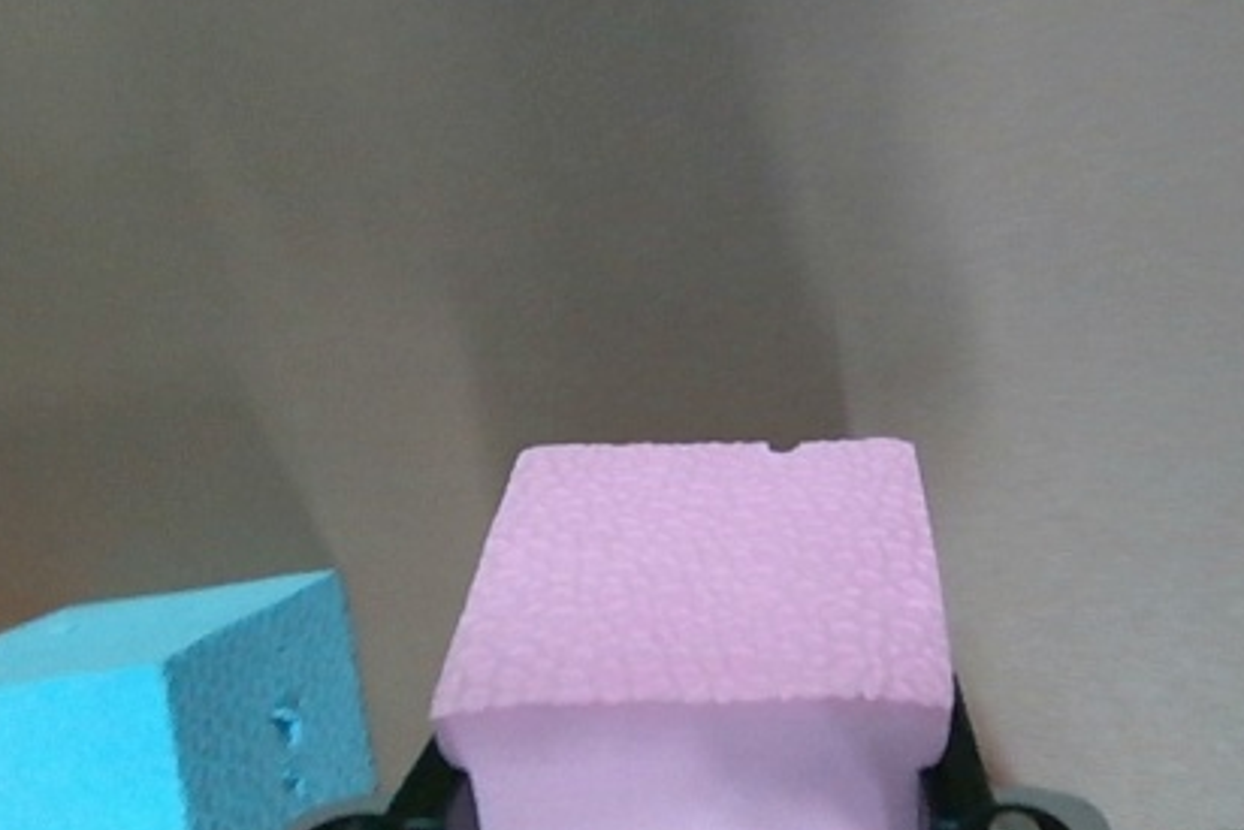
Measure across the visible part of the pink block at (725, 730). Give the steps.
True size ≈ 5.5 cm
Edge pixels: (439, 730), (946, 730)
Size in pixels = 946 - 439 = 507 px
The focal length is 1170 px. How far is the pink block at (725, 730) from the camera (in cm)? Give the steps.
Depth = focal length · true size / size in pixels = 1170 · 5.5 / 507 = 12.7 cm
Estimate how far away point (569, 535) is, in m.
0.152
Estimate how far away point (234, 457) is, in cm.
23.8
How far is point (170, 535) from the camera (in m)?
0.240
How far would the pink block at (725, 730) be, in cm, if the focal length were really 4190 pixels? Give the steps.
Depth = focal length · true size / size in pixels = 4190 · 5.5 / 507 = 45.5 cm
